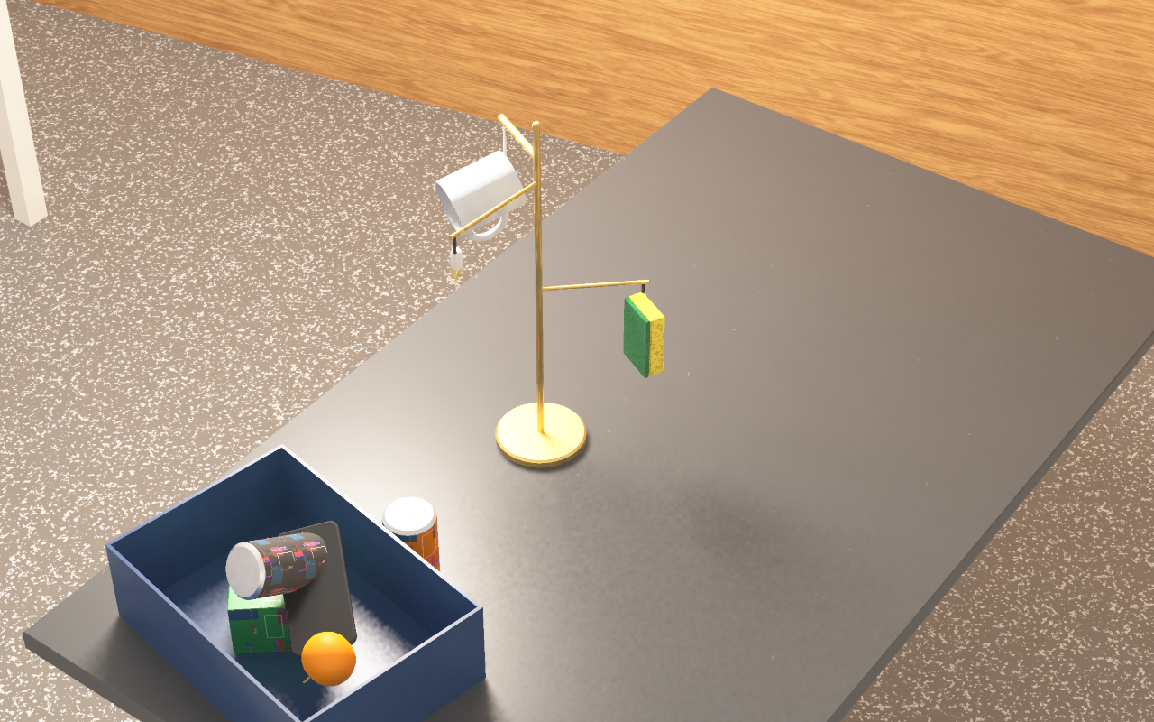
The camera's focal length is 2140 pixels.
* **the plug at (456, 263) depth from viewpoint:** 8.1 ft
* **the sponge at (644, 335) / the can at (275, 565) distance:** 1.8 ft
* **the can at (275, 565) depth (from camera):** 8.0 ft
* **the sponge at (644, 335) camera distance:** 8.7 ft
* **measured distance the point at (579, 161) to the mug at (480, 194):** 7.3 ft
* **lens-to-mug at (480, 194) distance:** 8.6 ft
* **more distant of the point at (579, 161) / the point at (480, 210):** The point at (579, 161)
